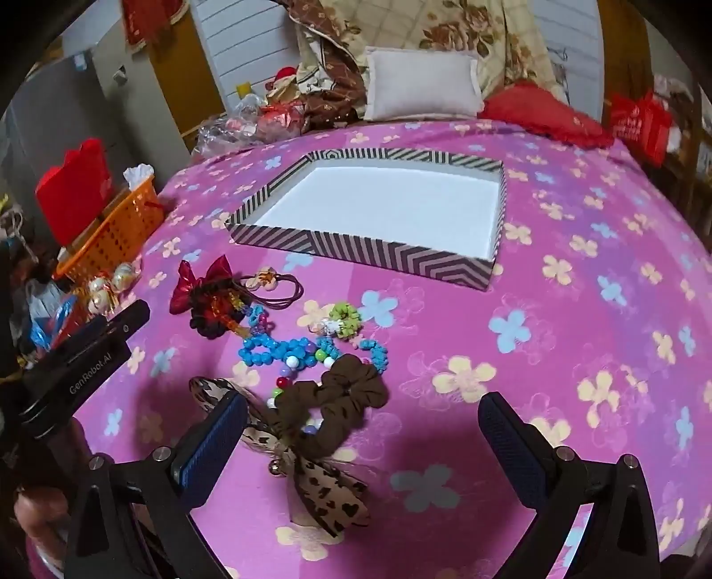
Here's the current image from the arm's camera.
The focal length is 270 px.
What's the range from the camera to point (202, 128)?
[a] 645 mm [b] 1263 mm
[a]
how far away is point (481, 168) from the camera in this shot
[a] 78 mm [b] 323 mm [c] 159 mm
[b]
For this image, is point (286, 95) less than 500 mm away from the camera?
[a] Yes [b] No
[b]
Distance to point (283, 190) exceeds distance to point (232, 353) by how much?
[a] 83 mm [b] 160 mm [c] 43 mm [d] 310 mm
[b]
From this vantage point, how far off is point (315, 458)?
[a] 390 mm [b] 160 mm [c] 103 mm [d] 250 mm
[b]
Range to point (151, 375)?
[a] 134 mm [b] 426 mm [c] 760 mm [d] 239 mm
[d]
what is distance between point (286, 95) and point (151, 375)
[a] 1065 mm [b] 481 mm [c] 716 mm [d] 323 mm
[a]
